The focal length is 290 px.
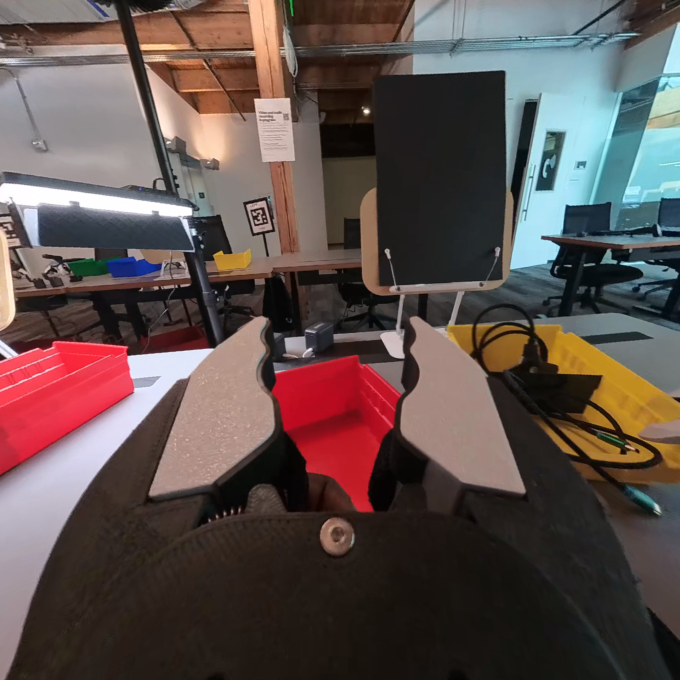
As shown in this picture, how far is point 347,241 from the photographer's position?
2.59m

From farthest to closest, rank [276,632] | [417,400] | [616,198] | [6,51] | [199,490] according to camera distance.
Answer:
[616,198] → [6,51] → [417,400] → [199,490] → [276,632]

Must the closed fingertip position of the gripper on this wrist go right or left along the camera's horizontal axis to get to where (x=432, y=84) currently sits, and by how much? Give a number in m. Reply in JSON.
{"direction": "right", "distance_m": 0.199}

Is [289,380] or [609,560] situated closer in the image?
[609,560]

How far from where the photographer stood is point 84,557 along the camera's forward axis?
50 mm

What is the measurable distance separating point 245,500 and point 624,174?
21.162ft

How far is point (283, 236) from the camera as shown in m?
2.73

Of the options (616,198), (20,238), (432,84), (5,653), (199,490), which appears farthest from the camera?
(616,198)

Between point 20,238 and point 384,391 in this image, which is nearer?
point 384,391

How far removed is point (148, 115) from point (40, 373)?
3.957ft

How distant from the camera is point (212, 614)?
4.1 cm

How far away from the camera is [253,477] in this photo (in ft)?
0.22

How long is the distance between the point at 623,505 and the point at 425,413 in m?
0.43

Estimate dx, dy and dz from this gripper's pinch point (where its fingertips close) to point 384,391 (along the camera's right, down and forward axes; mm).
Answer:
(63, 81, 253)

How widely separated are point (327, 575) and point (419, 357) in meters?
0.07

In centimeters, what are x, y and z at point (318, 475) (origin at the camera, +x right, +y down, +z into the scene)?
(-1.7, 10.6, 22.4)

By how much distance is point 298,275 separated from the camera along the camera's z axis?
75.39 inches

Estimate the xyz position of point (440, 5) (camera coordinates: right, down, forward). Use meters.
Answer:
(1.272, -4.223, 3.602)

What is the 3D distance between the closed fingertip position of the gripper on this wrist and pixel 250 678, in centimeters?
12.0

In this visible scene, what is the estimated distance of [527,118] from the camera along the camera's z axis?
4.16 meters

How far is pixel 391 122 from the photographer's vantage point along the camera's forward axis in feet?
2.01

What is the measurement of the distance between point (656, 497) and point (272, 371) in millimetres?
488

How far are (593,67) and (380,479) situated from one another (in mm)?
6552

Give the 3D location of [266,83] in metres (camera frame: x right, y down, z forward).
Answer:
(-0.585, -2.031, 2.261)

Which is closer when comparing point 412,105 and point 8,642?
point 8,642

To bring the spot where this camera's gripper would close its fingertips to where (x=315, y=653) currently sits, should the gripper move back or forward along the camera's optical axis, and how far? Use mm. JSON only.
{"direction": "back", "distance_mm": 106}

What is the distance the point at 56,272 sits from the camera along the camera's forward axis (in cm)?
224.6
